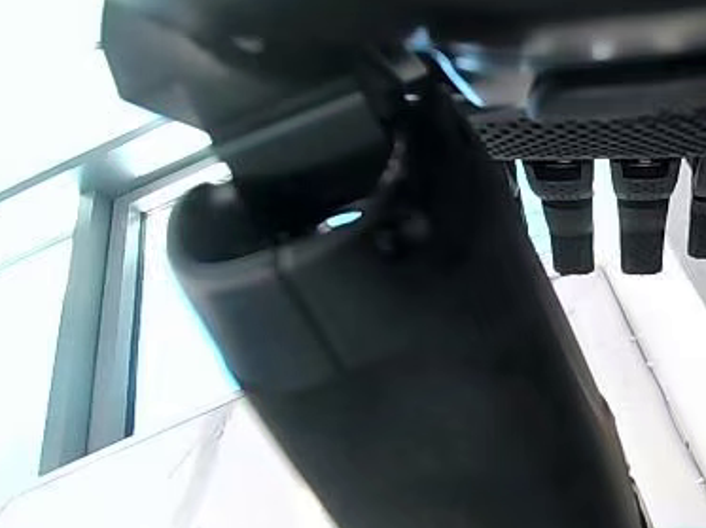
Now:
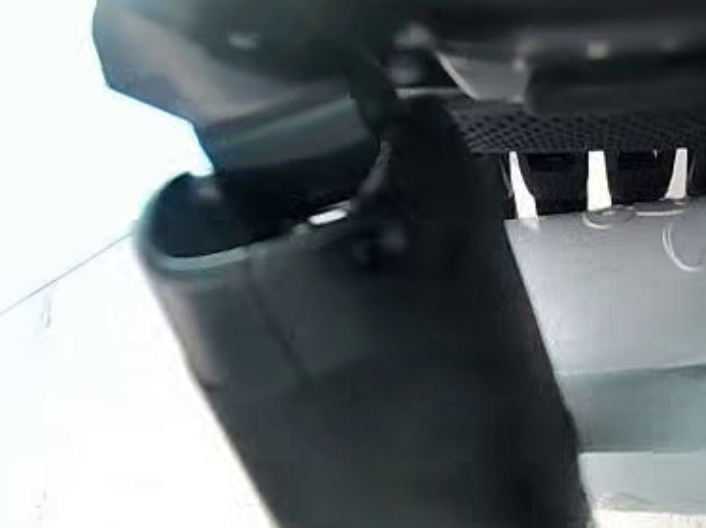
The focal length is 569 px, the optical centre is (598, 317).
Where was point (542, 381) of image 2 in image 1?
on the gripper
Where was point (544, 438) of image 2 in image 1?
on the gripper
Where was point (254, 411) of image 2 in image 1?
on the gripper
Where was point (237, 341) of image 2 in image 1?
on the gripper
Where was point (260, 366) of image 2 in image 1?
on the gripper
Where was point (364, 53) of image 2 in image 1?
on the gripper
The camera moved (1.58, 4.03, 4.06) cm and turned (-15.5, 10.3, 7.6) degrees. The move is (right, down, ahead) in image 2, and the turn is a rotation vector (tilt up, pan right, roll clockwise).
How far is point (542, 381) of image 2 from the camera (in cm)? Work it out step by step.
In image 1: it moves with the camera, so can't triangulate
Depth by eye ≈ 6.1 cm
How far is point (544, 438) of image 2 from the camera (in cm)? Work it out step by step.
In image 1: it moves with the camera, so can't triangulate
Depth by eye ≈ 6.1 cm
